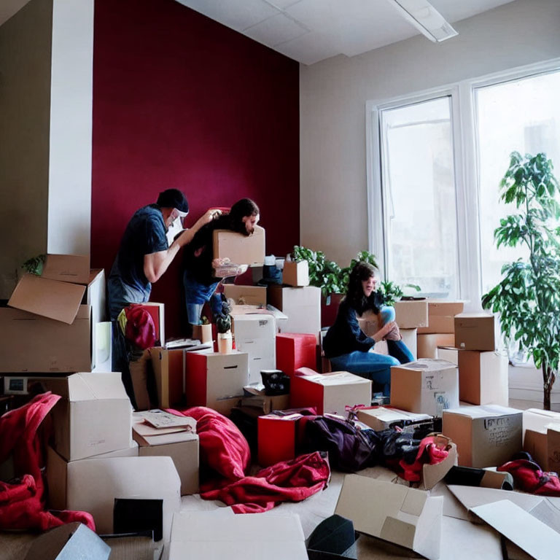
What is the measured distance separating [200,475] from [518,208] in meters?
3.22

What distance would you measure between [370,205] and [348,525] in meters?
3.81

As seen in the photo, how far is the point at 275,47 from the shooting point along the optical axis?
5160mm

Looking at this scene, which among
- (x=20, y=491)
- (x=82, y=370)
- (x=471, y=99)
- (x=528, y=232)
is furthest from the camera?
(x=471, y=99)

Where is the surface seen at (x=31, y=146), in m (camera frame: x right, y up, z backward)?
(-1.71, 0.92, -3.62)

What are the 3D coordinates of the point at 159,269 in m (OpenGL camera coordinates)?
(-0.77, 0.07, -3.34)

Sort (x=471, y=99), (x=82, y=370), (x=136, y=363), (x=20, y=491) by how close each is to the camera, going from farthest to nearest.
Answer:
(x=471, y=99)
(x=136, y=363)
(x=82, y=370)
(x=20, y=491)

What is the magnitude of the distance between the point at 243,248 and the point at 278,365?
0.91 metres

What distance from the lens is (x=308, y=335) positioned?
3.93 m

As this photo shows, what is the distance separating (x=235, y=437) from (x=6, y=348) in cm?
113

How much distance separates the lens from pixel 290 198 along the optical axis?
5.49 m

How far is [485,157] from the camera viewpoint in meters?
4.55

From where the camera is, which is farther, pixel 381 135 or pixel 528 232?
pixel 381 135

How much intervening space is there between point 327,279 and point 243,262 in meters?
1.06

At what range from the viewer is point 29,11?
370 centimetres

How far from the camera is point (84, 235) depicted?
3631 mm

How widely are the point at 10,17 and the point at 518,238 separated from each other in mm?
4126

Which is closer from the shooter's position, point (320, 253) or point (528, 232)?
point (528, 232)

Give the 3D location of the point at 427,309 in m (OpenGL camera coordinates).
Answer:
(1.17, -0.23, -4.16)

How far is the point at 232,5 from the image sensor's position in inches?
172

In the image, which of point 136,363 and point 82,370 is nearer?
point 82,370

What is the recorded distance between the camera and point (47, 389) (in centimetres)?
234

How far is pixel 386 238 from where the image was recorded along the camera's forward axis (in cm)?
508
